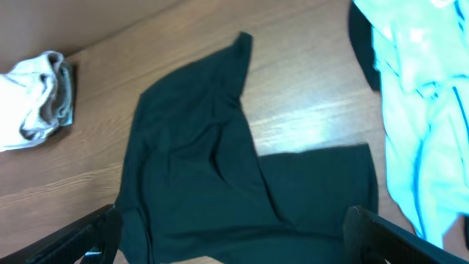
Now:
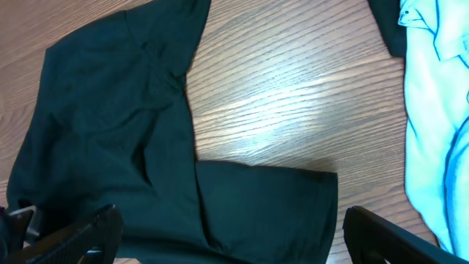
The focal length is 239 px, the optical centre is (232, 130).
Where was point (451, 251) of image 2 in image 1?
[423, 235]
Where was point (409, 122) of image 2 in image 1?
[387, 136]
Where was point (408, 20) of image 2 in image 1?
[381, 67]
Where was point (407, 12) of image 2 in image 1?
[379, 62]
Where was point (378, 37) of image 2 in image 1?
[362, 78]
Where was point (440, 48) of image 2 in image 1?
[403, 85]
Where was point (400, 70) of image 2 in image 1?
[379, 100]
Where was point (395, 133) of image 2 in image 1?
[378, 145]
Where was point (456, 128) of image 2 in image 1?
[421, 141]
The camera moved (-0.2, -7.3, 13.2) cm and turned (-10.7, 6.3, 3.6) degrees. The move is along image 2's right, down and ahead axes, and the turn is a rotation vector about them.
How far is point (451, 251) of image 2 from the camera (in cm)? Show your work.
Same point in image 1: (423, 235)
Lens distortion: small
Without the rotation = (423, 235) rotated by (10.7, -6.3, -3.6) degrees = (379, 170)
Shift in y = 170 − 251 = -81 px
Pixels from centre = 170 − 130 = 40 px
Depth = (focal length × move down − pixels from centre × move ahead) ÷ shift = (239 × (-7.3) − 40 × 13.2) ÷ (-81) = (-1744.7 − 528) ÷ (-81) = -2272.7 ÷ (-81) = 28.1 cm
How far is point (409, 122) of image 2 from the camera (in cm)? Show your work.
Same point in image 1: (387, 136)
Lens distortion: small
Without the rotation = (387, 136) rotated by (10.7, -6.3, -3.6) degrees = (353, 83)
Shift in x = 353 − 409 = -56 px
Pixels from centre = 353 − 232 = 121 px
Depth = (focal length × move right − pixels from centre × move ahead) ÷ shift = (239 × (-0.2) − 121 × 13.2) ÷ (-56) = (-47.8 − 1597.2) ÷ (-56) = -1645 ÷ (-56) = 29.4 cm
